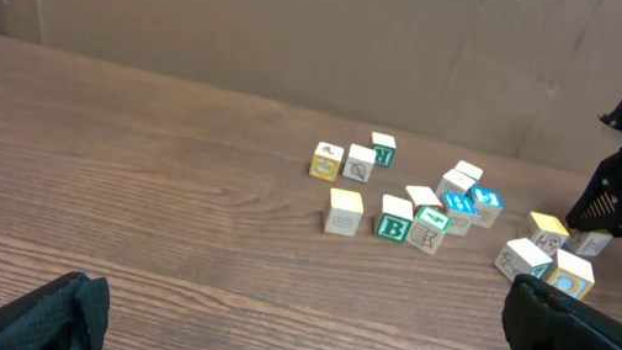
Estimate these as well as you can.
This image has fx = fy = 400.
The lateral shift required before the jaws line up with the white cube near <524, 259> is 211 mm to the right.
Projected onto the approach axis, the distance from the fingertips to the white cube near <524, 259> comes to 212 mm.
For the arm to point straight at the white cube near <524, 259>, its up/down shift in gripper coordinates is 171 mm down.
